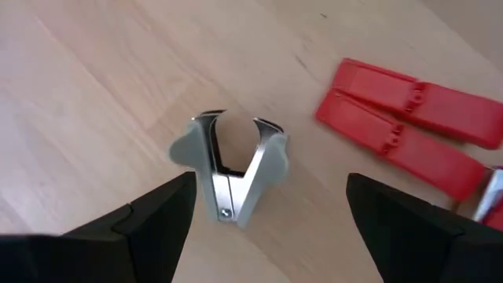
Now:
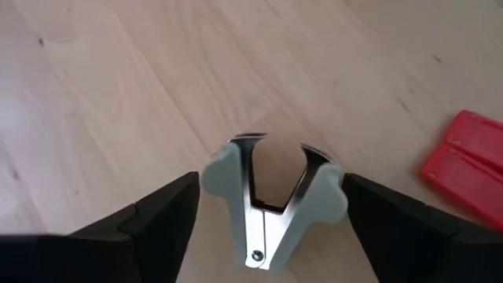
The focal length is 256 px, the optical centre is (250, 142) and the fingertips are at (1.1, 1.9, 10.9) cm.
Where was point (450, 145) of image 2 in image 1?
[336, 89]
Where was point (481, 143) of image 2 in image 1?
[358, 84]
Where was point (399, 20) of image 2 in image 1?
out of view
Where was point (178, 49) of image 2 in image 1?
[102, 41]
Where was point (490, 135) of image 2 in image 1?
[365, 76]
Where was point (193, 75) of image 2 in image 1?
[120, 63]
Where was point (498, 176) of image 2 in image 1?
[370, 109]
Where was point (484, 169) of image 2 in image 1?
[360, 105]
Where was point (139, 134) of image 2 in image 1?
[83, 124]
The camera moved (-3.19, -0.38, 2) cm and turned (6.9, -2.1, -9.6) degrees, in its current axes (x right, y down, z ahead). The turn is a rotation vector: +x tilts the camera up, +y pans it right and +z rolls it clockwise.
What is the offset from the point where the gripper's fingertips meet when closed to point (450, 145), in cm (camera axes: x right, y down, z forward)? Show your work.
In image 1: (336, 89)
Lens distortion: small
With the camera's turn undone = (336, 89) rotated by (-6.9, 2.1, 9.6) degrees = (350, 136)
Shift in x = 350 − 450 = -100 px
Pixels from centre = 350 − 250 = 100 px
Depth = (focal length × move right − pixels from centre × move ahead) / shift = (256 × (-3.19) − 100 × 2) / (-100) = (-816.64 − 200) / (-100) = -1016.64 / (-100) = 10.2 cm
Right of the camera = (x − centre x) × depth / focal length = (450 − 250) × 10.2 / 256 = 8.0 cm
Down from the camera = (y − centre y) × depth / focal length = (145 − 142) × 10.2 / 256 = 0.1 cm
Offset = (right, down, depth) − fingertips = (8.0, 0.1, 10.2) − (1.1, 1.9, 10.9) = (6.9, -1.8, -0.7) cm
Would the fingertips close on that exact spot? no
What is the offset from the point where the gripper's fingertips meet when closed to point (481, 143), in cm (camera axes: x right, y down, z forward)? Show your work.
In image 1: (358, 84)
Lens distortion: small
With the camera's turn undone = (358, 84) rotated by (-6.9, 2.1, 9.6) degrees = (373, 134)
Shift in x = 373 − 481 = -108 px
Pixels from centre = 373 − 250 = 123 px
Depth = (focal length × move right − pixels from centre × move ahead) / shift = (256 × (-3.19) − 123 × 2) / (-108) = (-816.64 − 246) / (-108) = -1062.64 / (-108) = 9.8 cm
Right of the camera ≈ 9.0 cm
Down from the camera ≈ 0.1 cm
Offset = (right, down, depth) − fingertips = (9.0, 0.1, 9.8) − (1.1, 1.9, 10.9) = (7.9, -1.8, -1.1) cm
Would the fingertips close on that exact spot? no
